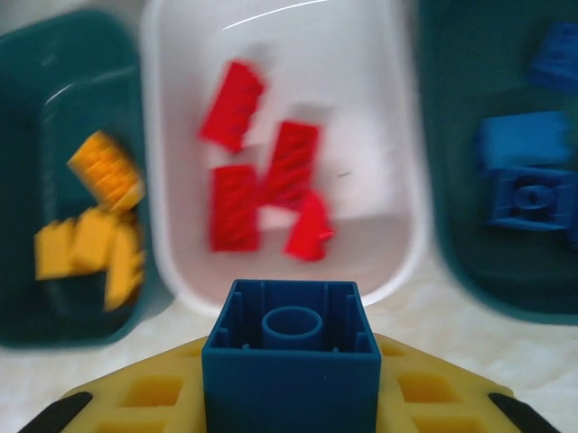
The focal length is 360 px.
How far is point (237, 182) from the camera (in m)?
0.261
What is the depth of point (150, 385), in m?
0.069
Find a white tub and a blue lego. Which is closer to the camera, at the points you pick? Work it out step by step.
White tub: pixel (361, 99), depth ≈ 26.6 cm
Blue lego: pixel (289, 355), depth ≈ 6.2 cm
Compare the depths: 6.2 < 26.6
Closer: blue lego
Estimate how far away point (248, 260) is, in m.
0.276
